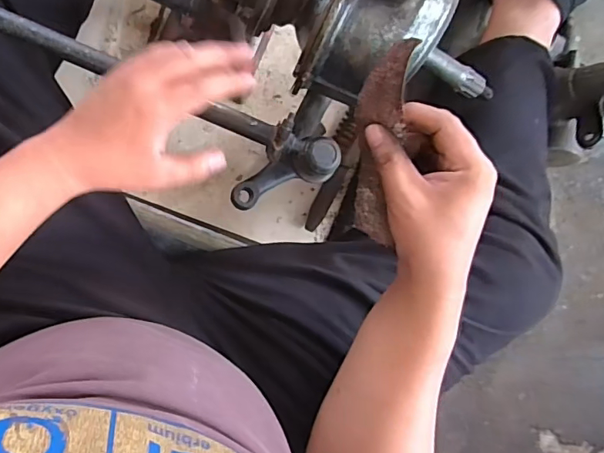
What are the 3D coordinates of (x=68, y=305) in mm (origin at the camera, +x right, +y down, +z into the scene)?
(-215, 73, 412)

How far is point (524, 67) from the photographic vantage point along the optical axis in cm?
68.1

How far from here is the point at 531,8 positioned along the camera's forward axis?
28.42 inches

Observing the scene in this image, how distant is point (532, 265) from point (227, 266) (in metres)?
0.34

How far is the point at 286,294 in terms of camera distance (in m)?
0.53

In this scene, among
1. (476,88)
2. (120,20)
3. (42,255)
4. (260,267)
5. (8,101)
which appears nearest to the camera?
(42,255)

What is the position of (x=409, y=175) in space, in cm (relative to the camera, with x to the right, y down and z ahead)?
(7.7, -3.9, 37.8)

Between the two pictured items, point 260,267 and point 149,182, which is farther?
point 260,267

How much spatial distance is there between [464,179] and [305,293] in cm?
22.7

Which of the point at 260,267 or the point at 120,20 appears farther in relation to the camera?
the point at 120,20

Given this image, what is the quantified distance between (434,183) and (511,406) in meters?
0.71

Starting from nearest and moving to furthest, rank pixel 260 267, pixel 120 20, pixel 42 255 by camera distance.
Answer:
pixel 42 255 → pixel 260 267 → pixel 120 20

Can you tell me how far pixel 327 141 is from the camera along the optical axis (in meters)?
0.50

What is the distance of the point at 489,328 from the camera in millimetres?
549

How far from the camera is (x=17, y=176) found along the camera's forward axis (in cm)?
33.8

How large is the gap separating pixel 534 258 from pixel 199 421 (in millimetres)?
418

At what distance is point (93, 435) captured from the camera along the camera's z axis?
276 millimetres

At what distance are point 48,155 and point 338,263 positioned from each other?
336mm

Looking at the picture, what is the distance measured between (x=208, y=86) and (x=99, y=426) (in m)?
0.26

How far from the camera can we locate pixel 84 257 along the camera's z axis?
0.42 m

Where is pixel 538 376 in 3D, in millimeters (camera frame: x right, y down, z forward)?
(406, 265, 936)

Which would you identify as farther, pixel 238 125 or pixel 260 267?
pixel 260 267

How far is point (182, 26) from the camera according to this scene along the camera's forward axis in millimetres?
632
